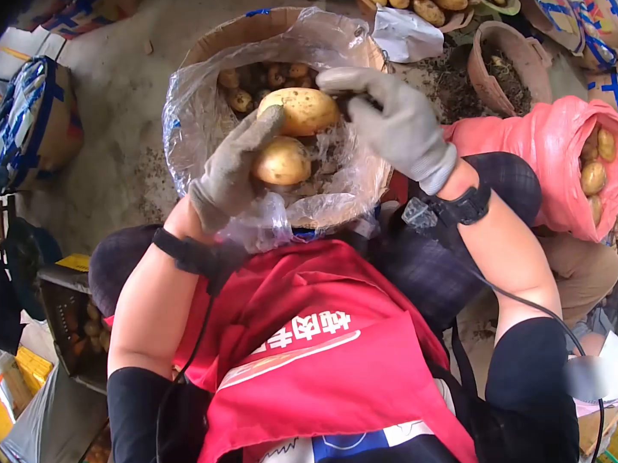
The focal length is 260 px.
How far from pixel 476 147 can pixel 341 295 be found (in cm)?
50.2

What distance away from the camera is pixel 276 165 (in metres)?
0.250

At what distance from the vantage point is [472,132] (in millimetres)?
551

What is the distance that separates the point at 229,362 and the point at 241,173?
253 mm

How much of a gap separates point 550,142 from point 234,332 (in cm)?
62.1

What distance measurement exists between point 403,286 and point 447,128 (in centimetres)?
49.5

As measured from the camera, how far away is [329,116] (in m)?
0.243

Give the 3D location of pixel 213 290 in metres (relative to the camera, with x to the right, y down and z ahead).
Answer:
(-0.125, 0.073, 0.319)

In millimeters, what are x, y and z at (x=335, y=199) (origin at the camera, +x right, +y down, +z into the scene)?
(53, -64, 522)

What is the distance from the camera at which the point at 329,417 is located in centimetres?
17.1

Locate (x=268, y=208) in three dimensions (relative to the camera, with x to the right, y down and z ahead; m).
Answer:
(-0.081, -0.047, 0.518)

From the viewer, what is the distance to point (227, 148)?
242 mm

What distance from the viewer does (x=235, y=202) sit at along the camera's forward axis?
0.272 metres

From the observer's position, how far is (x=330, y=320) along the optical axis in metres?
0.326

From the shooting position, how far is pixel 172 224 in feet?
0.862

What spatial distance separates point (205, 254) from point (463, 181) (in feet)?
0.934

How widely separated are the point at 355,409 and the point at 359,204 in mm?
345

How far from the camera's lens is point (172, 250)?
0.845 feet
